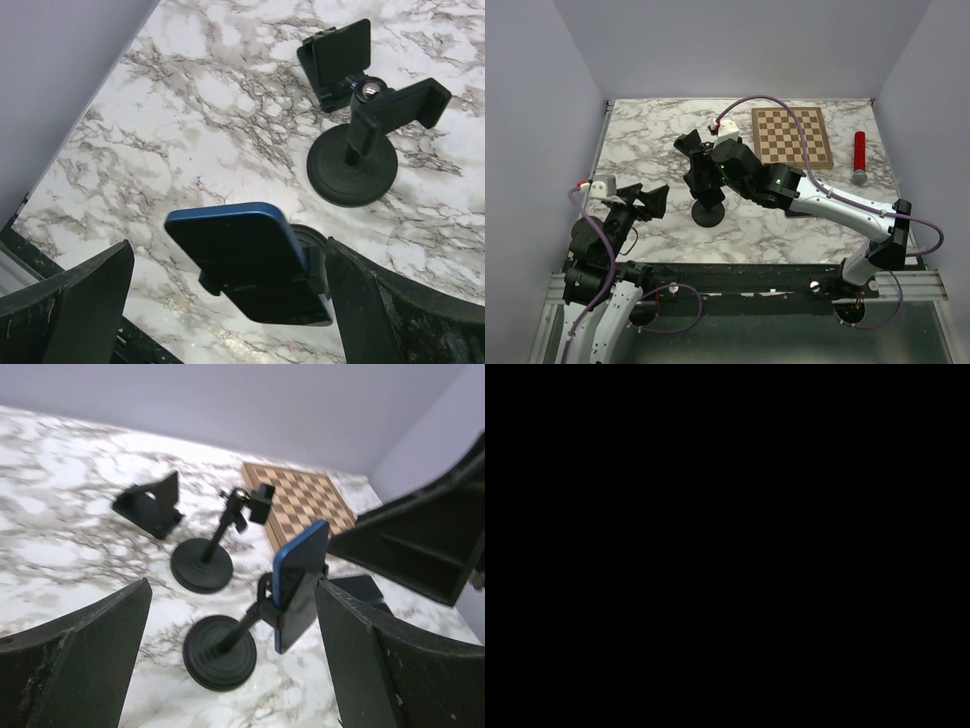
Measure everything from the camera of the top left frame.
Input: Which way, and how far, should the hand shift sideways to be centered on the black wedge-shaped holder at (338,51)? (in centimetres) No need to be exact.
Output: 12 to the right
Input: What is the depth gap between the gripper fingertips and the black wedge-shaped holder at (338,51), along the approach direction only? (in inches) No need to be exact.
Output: 12
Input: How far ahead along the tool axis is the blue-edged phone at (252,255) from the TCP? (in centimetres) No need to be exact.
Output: 2
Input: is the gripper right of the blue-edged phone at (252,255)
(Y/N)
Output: N
